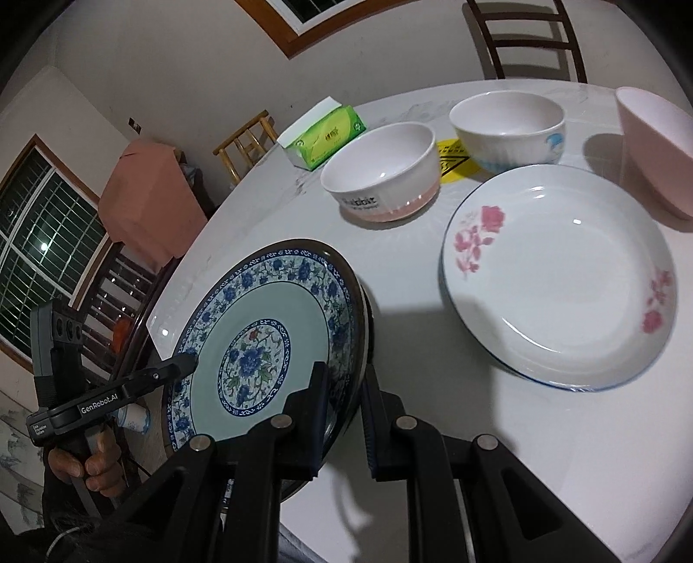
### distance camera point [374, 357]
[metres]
0.184 metres

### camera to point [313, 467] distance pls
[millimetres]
64 millimetres

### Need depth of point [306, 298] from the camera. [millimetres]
174 millimetres

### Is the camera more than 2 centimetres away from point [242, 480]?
yes

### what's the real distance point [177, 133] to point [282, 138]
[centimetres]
203.6 centimetres

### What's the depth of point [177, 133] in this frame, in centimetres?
157.0 centimetres

